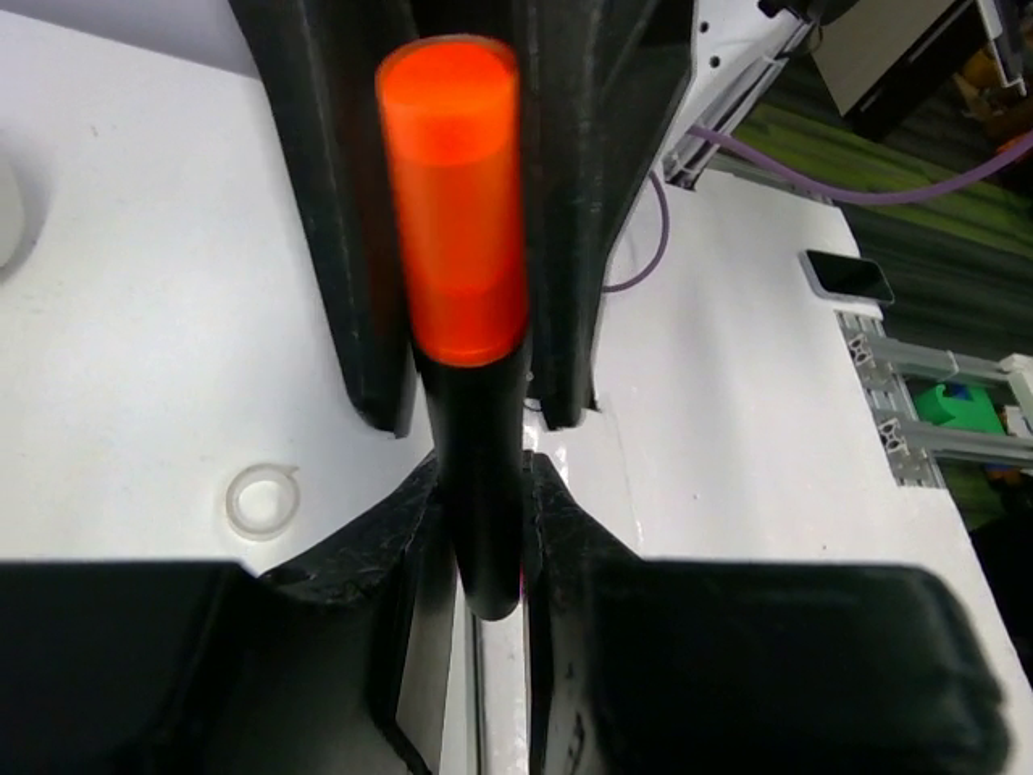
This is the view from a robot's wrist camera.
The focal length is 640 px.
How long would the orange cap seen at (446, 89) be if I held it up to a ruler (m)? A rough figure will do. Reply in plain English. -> close to 0.04 m
